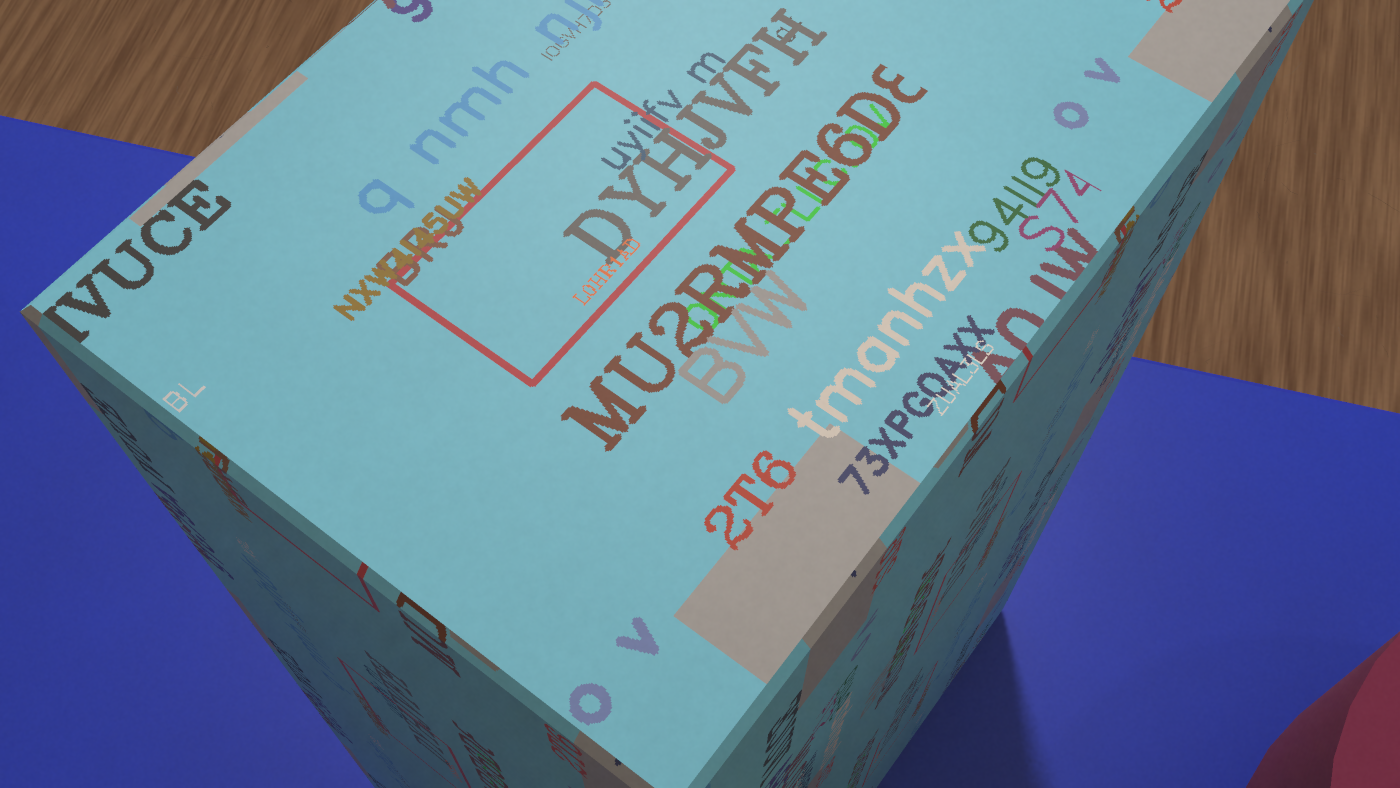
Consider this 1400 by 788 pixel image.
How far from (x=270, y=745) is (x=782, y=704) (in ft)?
0.60

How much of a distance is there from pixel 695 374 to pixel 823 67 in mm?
31

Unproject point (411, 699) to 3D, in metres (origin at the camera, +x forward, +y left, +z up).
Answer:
(0.139, 0.026, -0.028)

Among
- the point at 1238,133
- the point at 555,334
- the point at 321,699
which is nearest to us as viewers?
the point at 555,334

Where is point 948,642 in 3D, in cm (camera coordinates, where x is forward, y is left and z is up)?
(21.3, -3.5, -3.5)

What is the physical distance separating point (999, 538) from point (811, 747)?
5.4 cm

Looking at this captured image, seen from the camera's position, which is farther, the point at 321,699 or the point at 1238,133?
the point at 321,699

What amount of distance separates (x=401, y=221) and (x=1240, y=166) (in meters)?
1.18

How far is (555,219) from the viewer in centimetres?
12.2

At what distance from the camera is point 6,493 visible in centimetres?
29.3

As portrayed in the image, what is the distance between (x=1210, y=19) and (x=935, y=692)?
0.15 meters

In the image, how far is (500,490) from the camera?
0.11m

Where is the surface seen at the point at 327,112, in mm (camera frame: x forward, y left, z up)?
(126, 31, 23)

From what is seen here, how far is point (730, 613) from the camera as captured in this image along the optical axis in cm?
10.6

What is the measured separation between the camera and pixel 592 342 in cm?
11.6

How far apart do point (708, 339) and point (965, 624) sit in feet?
0.39

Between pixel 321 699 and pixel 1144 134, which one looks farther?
pixel 321 699

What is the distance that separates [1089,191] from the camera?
123mm

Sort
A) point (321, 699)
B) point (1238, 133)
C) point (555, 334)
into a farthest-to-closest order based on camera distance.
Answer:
point (321, 699) → point (1238, 133) → point (555, 334)

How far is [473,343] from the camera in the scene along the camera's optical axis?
0.12 meters

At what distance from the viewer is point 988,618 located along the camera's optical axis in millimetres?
261

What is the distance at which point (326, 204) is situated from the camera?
0.401 feet

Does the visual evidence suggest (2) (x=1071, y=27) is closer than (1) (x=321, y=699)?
Yes
